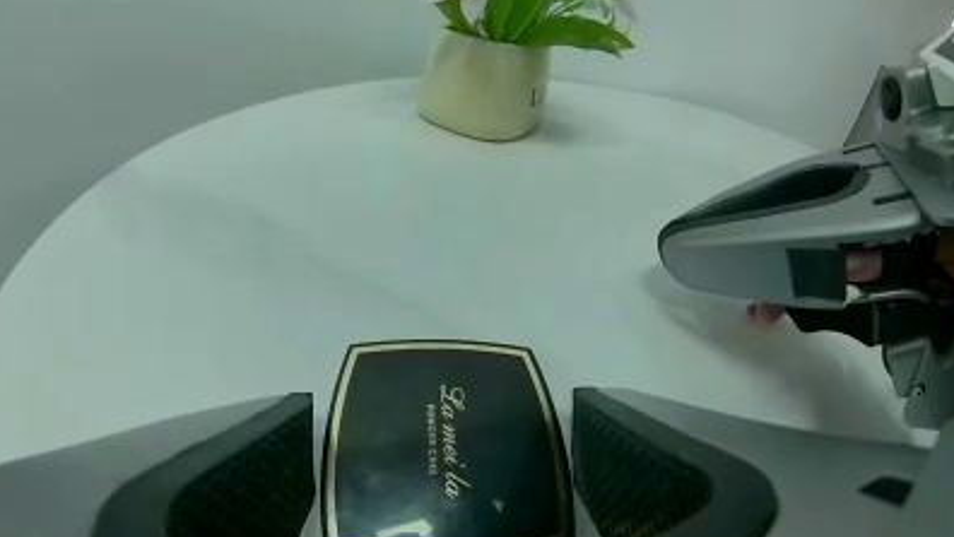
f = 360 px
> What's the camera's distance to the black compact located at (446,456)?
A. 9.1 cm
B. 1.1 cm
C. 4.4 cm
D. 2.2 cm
A
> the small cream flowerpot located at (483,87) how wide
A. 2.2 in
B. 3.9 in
B
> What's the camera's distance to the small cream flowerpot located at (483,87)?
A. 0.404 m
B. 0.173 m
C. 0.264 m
C
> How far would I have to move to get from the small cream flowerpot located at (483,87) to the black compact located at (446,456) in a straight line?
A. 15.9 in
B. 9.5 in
B
